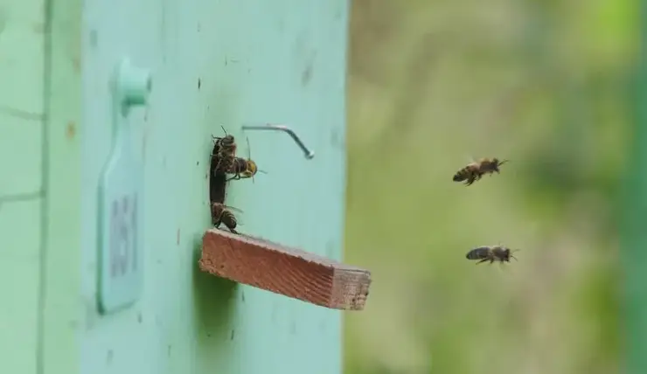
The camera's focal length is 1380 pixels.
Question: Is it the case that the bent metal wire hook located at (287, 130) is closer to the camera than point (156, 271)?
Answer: no

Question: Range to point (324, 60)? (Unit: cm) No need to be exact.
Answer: 35 centimetres

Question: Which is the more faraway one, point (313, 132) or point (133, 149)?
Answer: point (313, 132)

